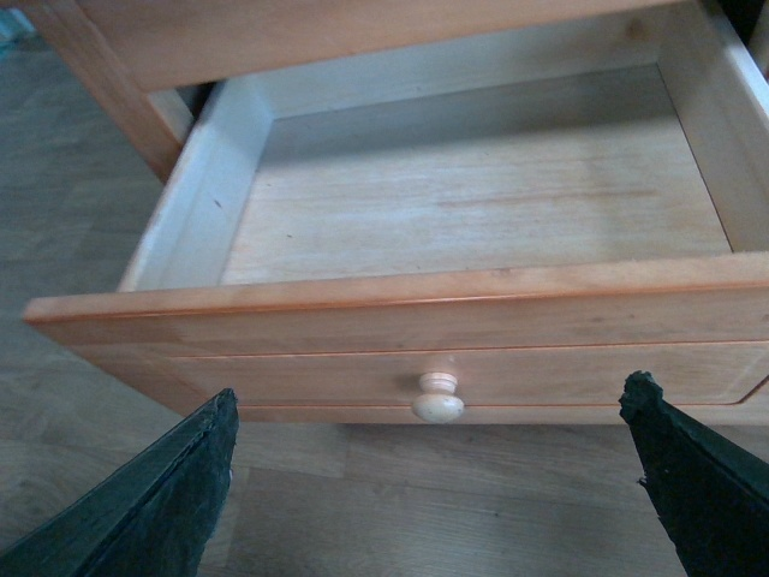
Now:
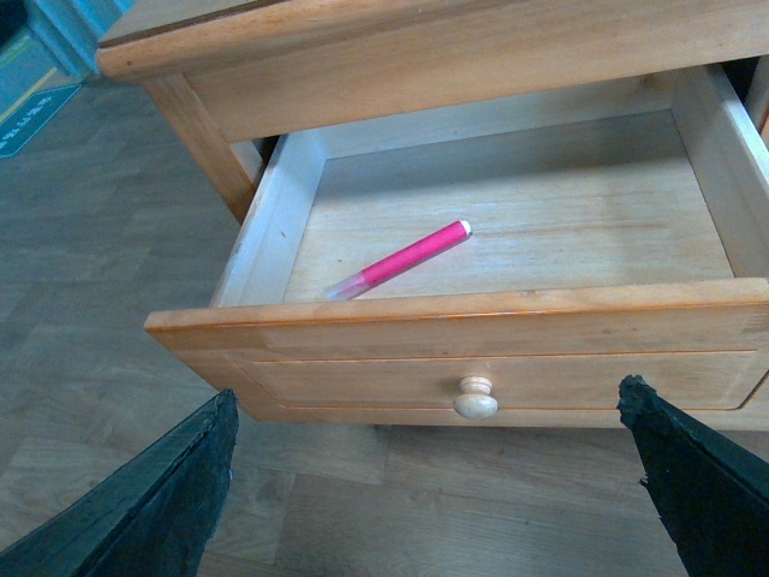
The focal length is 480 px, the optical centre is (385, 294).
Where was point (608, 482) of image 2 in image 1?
[581, 469]
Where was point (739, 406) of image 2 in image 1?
[740, 401]
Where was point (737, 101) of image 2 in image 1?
[740, 45]
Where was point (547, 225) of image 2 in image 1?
[520, 193]
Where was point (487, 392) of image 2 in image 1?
[451, 391]
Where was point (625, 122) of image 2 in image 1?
[607, 77]
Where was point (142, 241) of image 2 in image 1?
[83, 215]
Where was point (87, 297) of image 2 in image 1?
[20, 278]
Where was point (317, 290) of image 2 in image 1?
[259, 269]
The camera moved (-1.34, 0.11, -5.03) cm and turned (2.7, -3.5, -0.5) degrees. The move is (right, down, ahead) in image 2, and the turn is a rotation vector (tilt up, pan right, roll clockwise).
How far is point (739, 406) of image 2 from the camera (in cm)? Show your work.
Match in image 1: (740, 401)
Lens distortion: small
Without the rotation = (740, 401) rotated by (-2.7, 3.5, 0.5) degrees = (791, 434)
Parallax in x = 791 - 739 = 52 px
Pixels from centre = 791 - 385 = 406 px
Depth = (focal length * move right - pixels from centre * move ahead) / parallax = (480 * (-1.34) - 406 * (-5.03)) / 52 = (-643.2 - (-2042.18)) / 52 = 1398.98 / 52 = 26.9 cm
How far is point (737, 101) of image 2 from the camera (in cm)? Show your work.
Match in image 1: (740, 45)
Lens distortion: small
Without the rotation = (740, 45) rotated by (-2.7, 3.5, 0.5) degrees = (781, 65)
Parallax in x = 781 - 737 = 44 px
Pixels from centre = 781 - 385 = 396 px
Depth = (focal length * move right - pixels from centre * move ahead) / parallax = (480 * (-1.34) - 396 * (-5.03)) / 44 = (-643.2 - (-1991.88)) / 44 = 1348.68 / 44 = 30.7 cm
